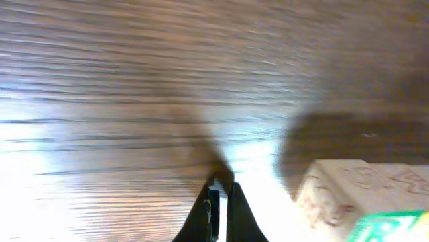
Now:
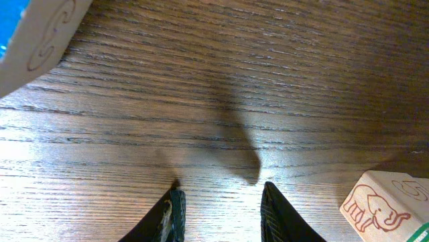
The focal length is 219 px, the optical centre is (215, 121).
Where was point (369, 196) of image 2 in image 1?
[318, 188]
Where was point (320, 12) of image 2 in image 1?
out of view
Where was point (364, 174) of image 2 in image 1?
[313, 164]
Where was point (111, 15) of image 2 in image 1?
out of view
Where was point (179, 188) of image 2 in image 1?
on the gripper
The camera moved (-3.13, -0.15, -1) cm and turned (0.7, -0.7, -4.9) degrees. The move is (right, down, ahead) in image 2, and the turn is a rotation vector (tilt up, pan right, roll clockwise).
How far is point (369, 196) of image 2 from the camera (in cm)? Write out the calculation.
Same point in image 1: (318, 188)
Lens distortion: small
Corrected for the turn = (318, 188) rotated by (-0.7, 0.7, 4.9) degrees = (315, 200)
Disparity in x = 315 − 369 = -54 px
Pixels from centre = 315 − 215 = 100 px
Depth = (focal length × move right − pixels from centre × move ahead) ÷ disparity = (219 × (-3.13) − 100 × (-1)) ÷ (-54) = (-685.47 − (-100)) ÷ (-54) = -585.47 ÷ (-54) = 10.8 cm
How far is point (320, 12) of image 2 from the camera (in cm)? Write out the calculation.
Same point in image 1: out of view, so can't triangulate
Estimated depth ≈ 7.0 cm
